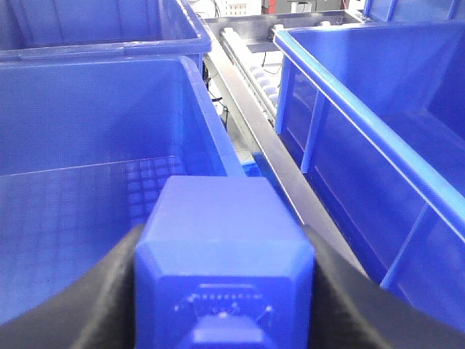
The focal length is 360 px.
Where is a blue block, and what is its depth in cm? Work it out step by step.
Pixel: (225, 257)
Opposite edges: (135, 262), (313, 262)
Size in the image = 313 - 135 = 178 px
True size ≈ 4.4 cm
Distance = focal length * true size / size in the image = 360 * 4.4 / 178 = 8.9 cm
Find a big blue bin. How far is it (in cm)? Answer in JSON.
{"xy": [41, 29], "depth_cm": 85.2}
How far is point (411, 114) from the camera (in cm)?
67.9
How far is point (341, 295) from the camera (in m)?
0.076
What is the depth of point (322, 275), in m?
0.086
